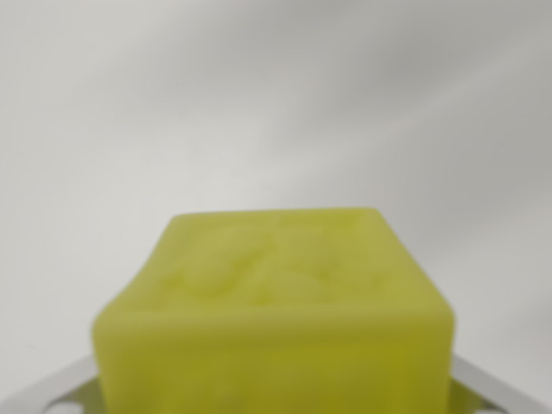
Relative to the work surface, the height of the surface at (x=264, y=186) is 0.0 cm.
